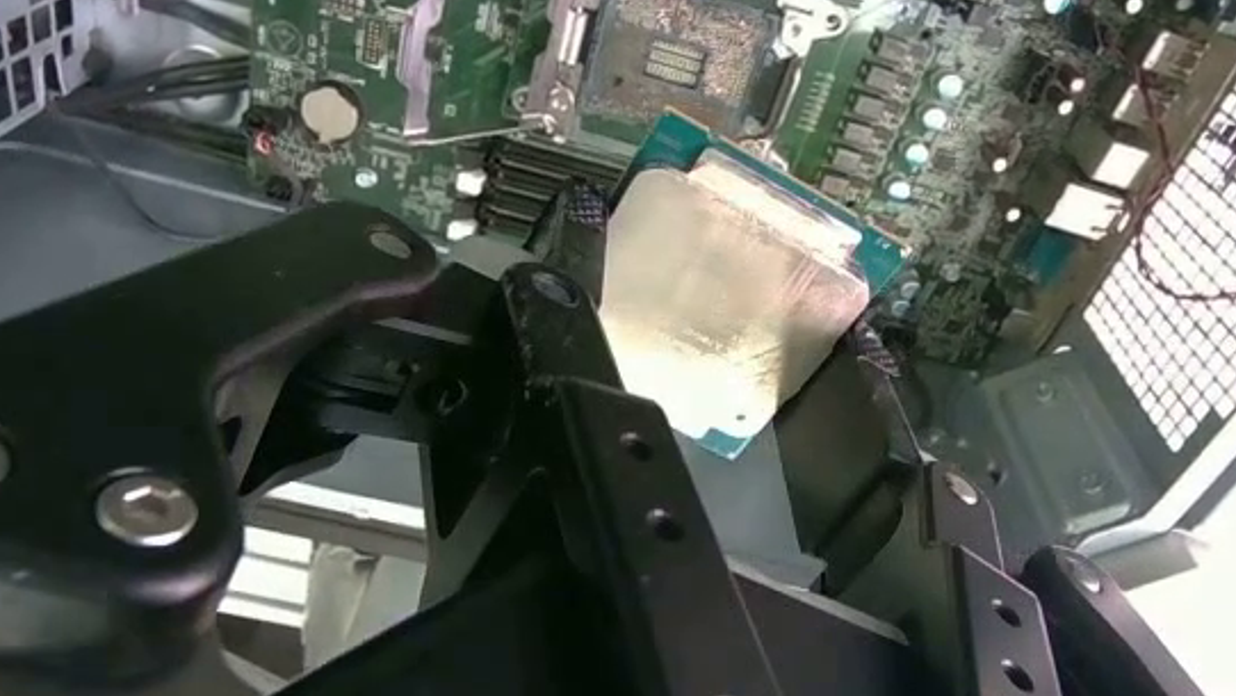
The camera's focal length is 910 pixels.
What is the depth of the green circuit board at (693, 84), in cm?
31.7
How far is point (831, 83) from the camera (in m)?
0.314
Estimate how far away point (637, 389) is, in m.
0.154
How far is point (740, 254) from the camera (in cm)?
13.8
